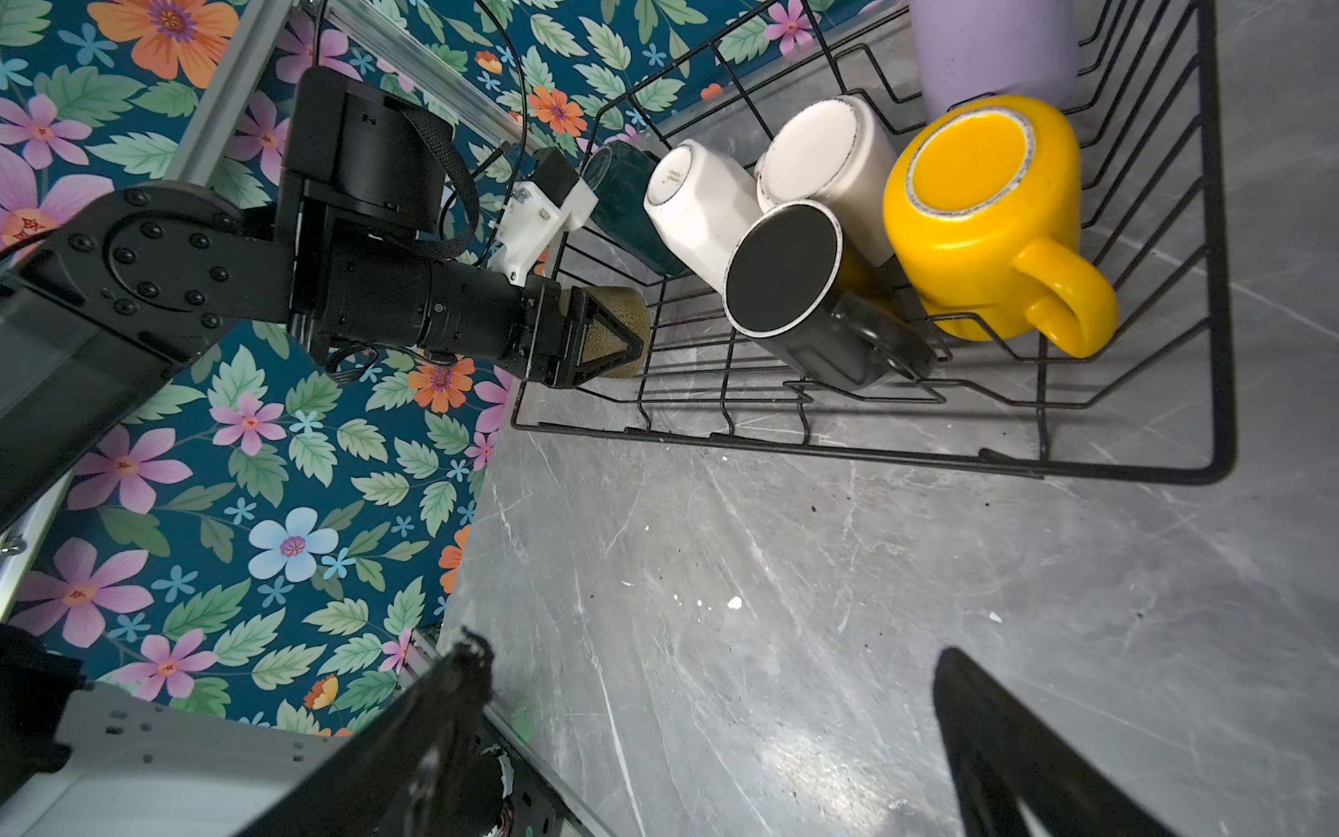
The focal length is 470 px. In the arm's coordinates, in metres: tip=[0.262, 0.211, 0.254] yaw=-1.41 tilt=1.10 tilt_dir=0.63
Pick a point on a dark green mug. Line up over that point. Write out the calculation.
Dark green mug: pixel (623, 197)
Where the gripper would land: (985, 653)
Offset right in the picture ≈ -0.173 m
Offset up in the picture ≈ 0.336 m
Picture right, in the arm's axes = (cos(yaw), sin(yaw)) = (cos(-1.41), sin(-1.41)) = (0.160, -0.987)
Picture up, in the arm's axes = (-sin(yaw), cos(yaw)) = (0.987, 0.160)
Move = offset right × picture right + offset up × picture up = -0.173 × (0.160, -0.987) + 0.336 × (0.987, 0.160) = (0.304, 0.225) m
New position = tip + move = (0.262, 0.211) + (0.304, 0.225) = (0.566, 0.436) m
Length of the move = √(0.304² + 0.225²) = 0.378 m
Lined up before moving (within 0.02 m)? 0.378 ≥ 0.02, so no
